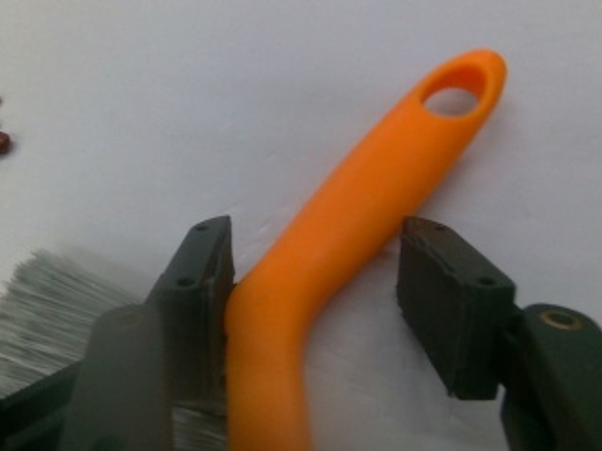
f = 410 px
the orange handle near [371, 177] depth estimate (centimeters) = 9.4
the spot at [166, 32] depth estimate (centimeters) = 16.0
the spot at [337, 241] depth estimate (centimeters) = 8.8
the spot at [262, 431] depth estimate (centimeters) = 7.0
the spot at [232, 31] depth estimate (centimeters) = 16.0
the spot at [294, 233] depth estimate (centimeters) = 9.0
